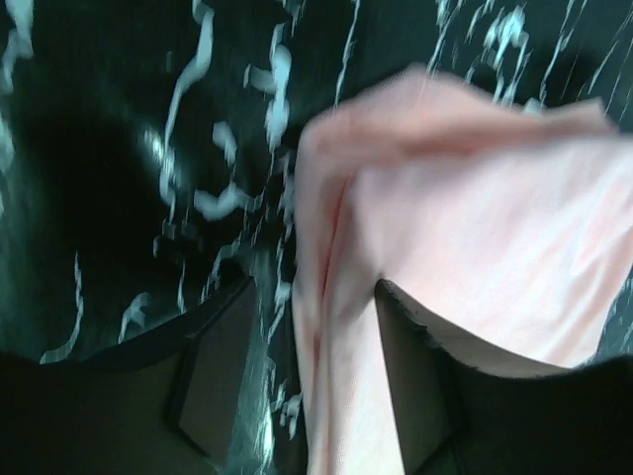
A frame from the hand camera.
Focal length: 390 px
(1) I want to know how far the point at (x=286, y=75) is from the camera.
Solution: About 12.8 cm.
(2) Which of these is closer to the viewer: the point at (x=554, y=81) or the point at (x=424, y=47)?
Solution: It's the point at (x=424, y=47).
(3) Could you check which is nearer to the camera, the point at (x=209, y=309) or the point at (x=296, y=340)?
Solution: Closer: the point at (x=209, y=309)
